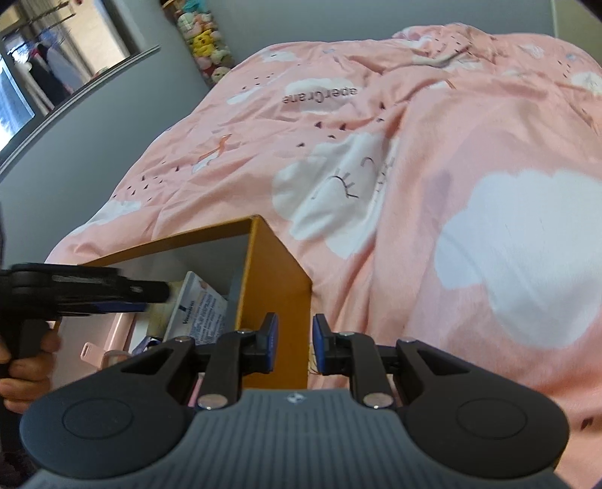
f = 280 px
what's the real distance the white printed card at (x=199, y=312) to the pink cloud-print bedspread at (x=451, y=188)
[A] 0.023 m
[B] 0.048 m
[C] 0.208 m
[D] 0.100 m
C

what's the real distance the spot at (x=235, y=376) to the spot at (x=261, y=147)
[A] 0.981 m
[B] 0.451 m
B

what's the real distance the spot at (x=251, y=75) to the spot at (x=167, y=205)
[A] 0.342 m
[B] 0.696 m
B

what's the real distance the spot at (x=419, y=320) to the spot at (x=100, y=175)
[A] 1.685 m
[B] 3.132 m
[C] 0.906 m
A

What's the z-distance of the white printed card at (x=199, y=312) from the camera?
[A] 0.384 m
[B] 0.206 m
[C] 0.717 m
B

